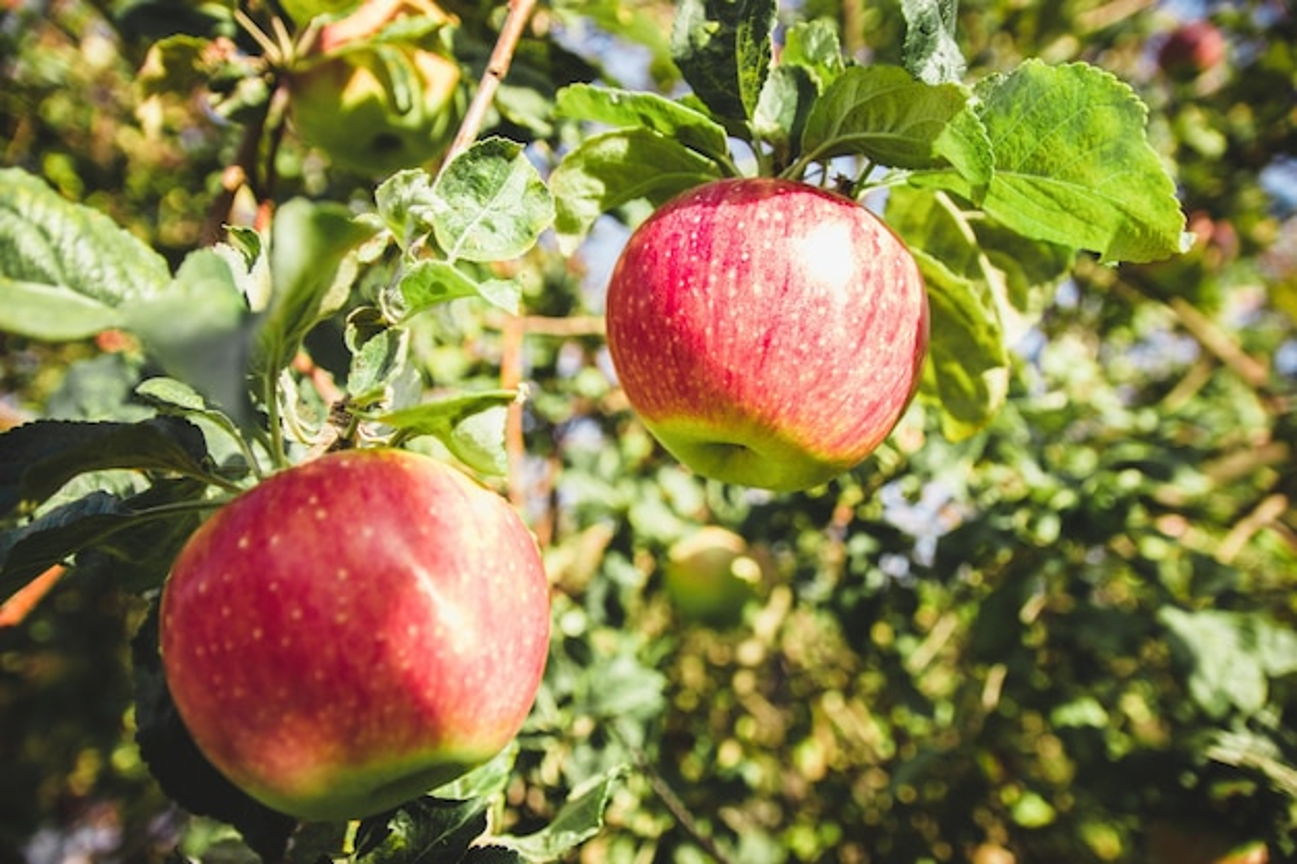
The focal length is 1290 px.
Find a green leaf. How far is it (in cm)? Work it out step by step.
Location: (954, 311)
Opposite edges: (927, 193), (981, 427)
Size in the image = sqrt((981 - 927)**2 + (427 - 193)**2) = 240 px
Actual size ~ 6.0 cm
Distance = focal length * actual size / size in the image = 1290 * 6.0 / 240 = 32.2 cm
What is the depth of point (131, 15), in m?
0.397
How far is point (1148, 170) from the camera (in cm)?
25.7
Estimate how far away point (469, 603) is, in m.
0.234
